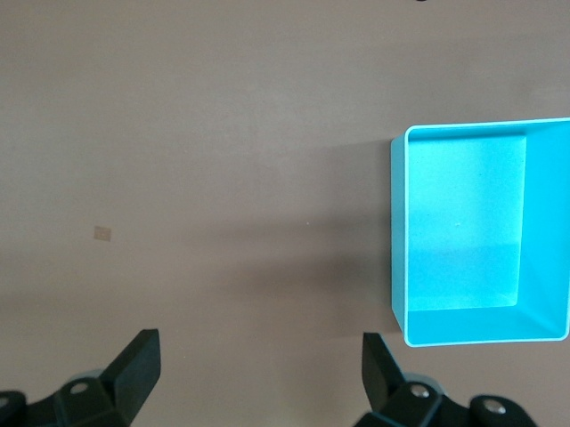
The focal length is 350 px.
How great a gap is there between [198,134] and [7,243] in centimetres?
38.7

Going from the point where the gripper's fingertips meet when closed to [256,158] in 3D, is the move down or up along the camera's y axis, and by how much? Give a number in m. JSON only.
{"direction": "up", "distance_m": 0.152}

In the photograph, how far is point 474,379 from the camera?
0.62 metres

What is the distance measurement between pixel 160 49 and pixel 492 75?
0.53 m

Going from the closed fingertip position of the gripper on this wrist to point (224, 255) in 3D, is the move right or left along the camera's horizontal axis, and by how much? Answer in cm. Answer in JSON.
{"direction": "left", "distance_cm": 9.6}

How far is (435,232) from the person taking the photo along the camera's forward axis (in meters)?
0.58

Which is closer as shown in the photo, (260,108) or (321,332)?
(260,108)

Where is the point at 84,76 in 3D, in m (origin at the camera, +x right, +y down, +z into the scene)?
(-0.327, -0.223, 0.550)

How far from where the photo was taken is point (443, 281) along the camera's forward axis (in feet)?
1.94

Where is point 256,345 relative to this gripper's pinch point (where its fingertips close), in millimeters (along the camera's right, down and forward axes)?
(-45, 175, 452)

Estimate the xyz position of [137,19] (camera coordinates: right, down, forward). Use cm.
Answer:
(-23.5, -30.8, 53.6)

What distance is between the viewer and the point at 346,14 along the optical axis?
53.2cm

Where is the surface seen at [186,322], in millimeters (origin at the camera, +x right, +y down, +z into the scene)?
(-179, 192, 611)

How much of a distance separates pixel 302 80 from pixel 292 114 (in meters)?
0.06

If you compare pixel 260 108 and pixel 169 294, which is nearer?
pixel 260 108

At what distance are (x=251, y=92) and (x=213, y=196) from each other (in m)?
0.18

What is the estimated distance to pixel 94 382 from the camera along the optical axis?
108 millimetres

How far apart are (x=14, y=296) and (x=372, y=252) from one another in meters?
0.64

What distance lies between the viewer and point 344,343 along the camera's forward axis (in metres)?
0.61

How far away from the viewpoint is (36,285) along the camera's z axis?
60.4 cm

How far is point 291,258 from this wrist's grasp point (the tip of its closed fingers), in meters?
0.43

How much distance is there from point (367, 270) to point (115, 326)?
459 mm

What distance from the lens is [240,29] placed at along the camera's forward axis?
537 millimetres

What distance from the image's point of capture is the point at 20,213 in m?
0.58

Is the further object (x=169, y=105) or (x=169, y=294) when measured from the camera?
(x=169, y=294)
